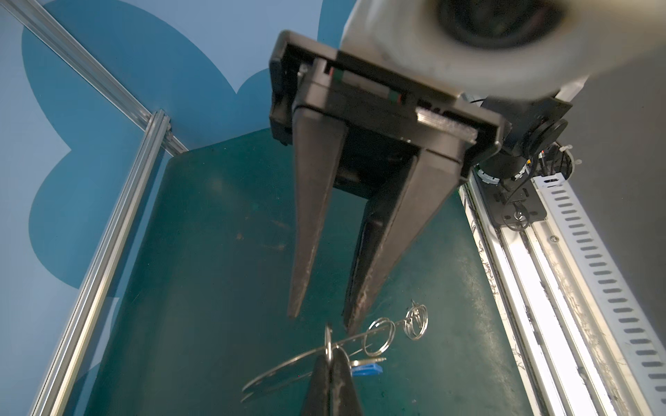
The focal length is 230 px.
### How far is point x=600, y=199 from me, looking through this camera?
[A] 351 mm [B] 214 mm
[A] 351 mm

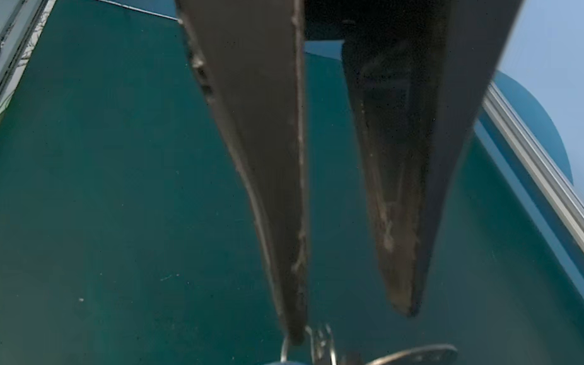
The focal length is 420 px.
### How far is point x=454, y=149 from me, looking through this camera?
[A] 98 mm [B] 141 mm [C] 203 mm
[A] 98 mm

